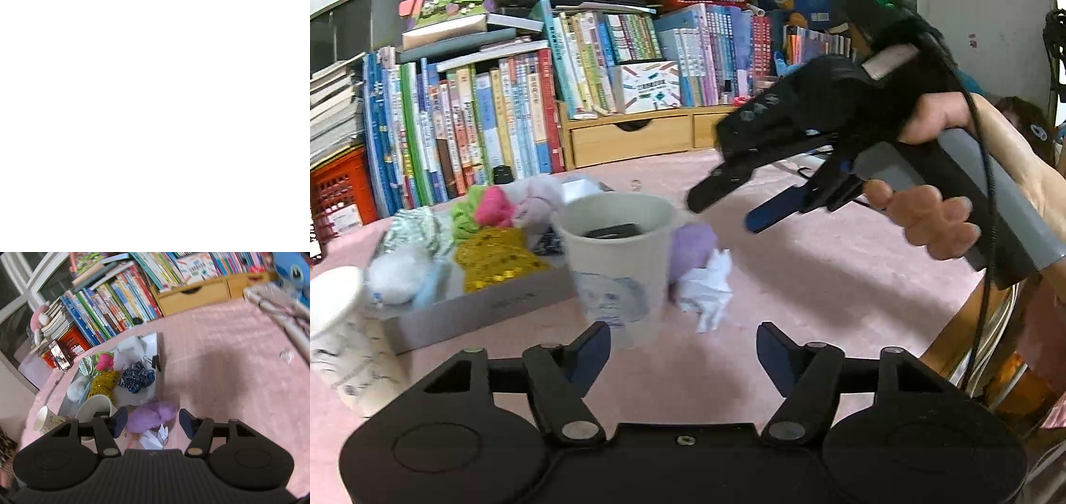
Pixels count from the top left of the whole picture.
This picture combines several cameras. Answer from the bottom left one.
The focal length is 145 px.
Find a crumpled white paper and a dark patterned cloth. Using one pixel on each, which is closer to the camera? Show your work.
Crumpled white paper: at (155, 436), depth ≈ 19.2 cm
Dark patterned cloth: at (135, 378), depth ≈ 28.5 cm
Depths: 19.2 < 28.5
Closer: crumpled white paper
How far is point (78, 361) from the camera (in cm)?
60.9
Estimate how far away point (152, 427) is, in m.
0.19
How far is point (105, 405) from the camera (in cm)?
20.1
